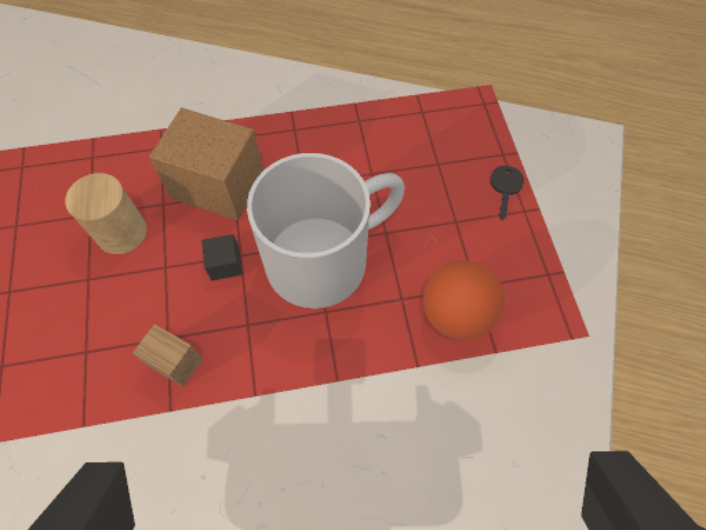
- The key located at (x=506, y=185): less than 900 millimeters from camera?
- yes
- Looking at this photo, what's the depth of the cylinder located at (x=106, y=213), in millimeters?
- 383 millimeters
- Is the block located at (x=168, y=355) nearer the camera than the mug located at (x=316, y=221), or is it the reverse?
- the block
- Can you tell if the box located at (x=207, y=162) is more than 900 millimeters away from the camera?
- no
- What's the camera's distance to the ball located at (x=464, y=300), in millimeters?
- 356 millimeters
